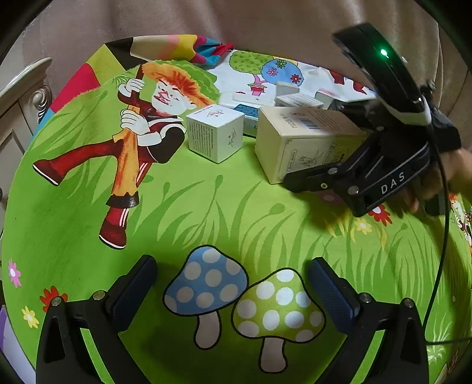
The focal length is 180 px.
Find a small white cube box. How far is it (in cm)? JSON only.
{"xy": [215, 136], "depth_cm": 14.6}
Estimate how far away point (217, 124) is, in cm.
14.1
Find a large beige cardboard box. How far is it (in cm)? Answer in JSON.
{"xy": [298, 141], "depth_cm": 12.2}
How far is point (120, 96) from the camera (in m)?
0.15
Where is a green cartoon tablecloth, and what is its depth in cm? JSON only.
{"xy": [206, 206], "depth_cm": 14.0}
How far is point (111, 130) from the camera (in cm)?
14.0
